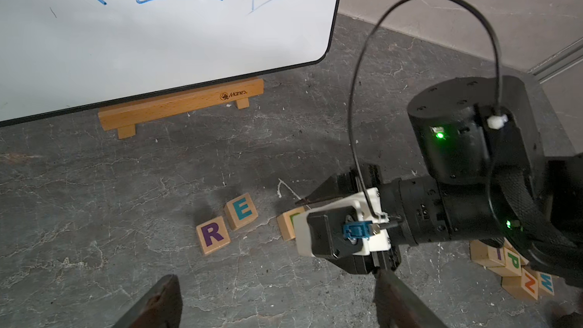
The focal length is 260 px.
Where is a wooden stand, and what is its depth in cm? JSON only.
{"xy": [120, 117], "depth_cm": 27.2}
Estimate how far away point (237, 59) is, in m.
0.328
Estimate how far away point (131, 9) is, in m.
0.244
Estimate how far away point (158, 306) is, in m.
0.080
